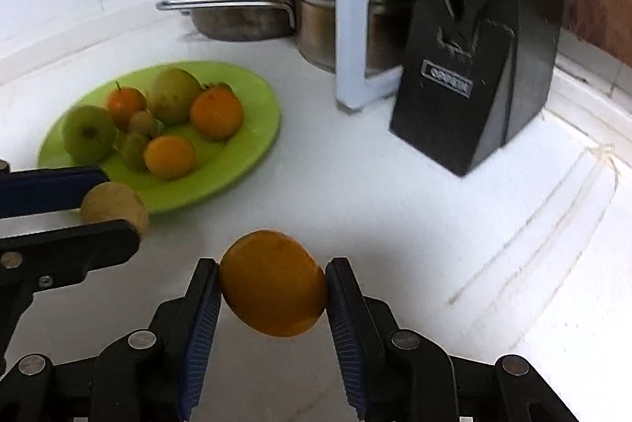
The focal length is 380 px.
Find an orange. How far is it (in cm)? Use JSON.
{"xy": [273, 283], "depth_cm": 10.5}
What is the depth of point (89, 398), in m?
0.06
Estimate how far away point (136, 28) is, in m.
0.56
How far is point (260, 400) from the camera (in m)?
0.16
